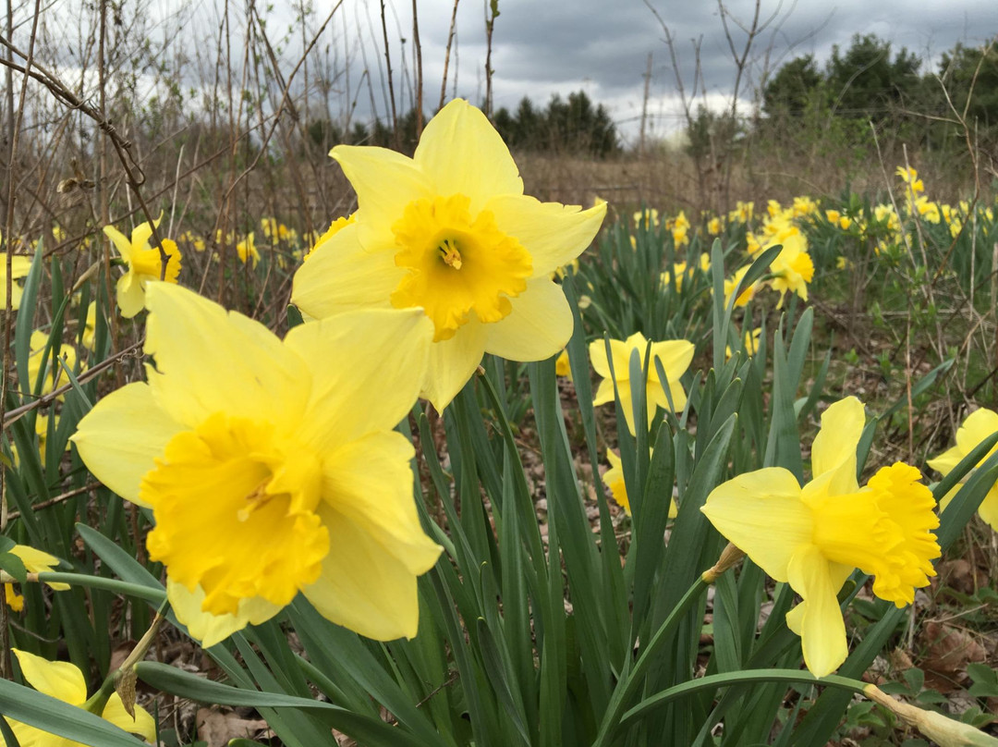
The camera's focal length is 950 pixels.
**Measured side to side, is the pale yellow petal @ 219,362 larger than 5 cm?**
No

**Please give distance of the pale yellow petal @ 219,362 from the green flower stem @ 736,681. Answer in centimeters.**
16.2 cm

**Depth reading at the pale yellow petal @ 219,362? Answer in centimeters.**
Close to 21.8 cm.

